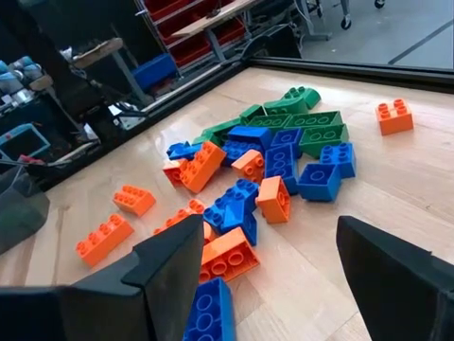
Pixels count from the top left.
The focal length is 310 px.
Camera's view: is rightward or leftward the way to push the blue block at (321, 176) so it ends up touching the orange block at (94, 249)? Leftward.
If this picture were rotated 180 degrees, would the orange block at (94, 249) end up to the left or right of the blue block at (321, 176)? Right.
